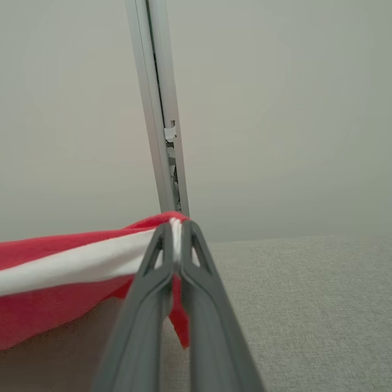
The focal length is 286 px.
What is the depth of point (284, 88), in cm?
56.0
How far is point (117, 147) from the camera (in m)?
0.64
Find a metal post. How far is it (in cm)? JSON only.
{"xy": [157, 106], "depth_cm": 60.2}
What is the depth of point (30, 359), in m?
0.23
